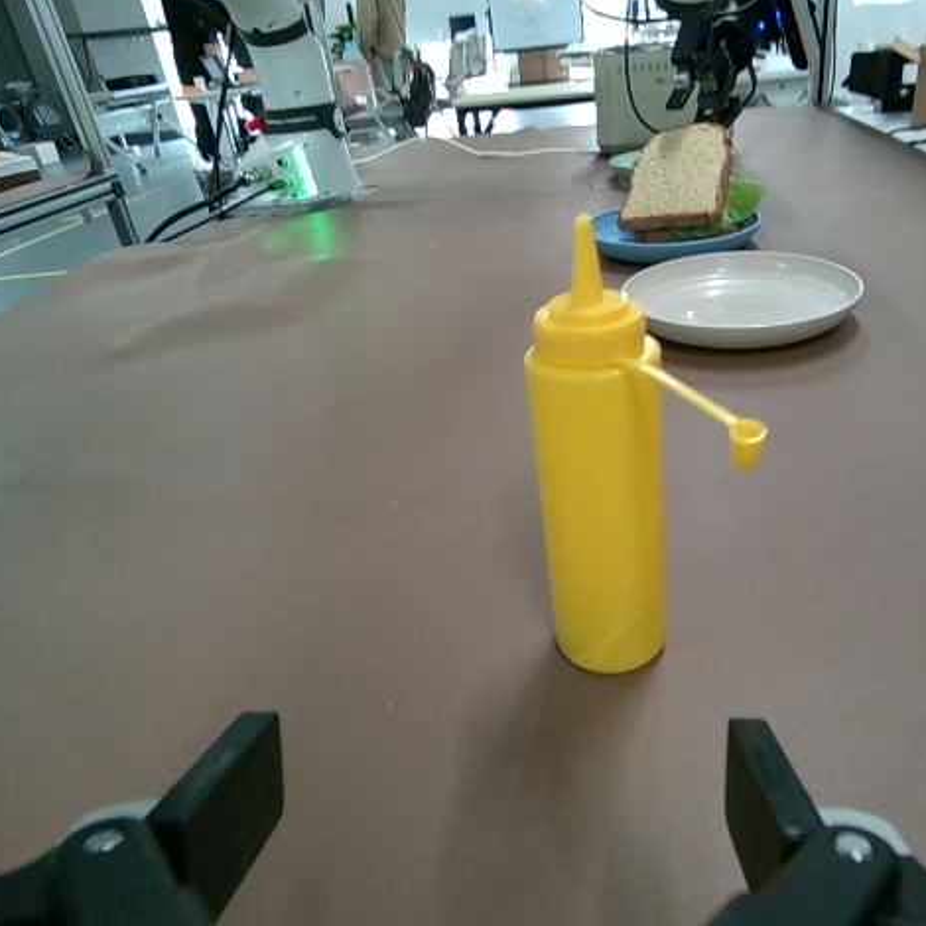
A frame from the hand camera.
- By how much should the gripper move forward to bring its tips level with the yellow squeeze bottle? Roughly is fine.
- about 98mm
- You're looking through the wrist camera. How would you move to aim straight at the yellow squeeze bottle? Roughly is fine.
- 24mm right, then 75mm up
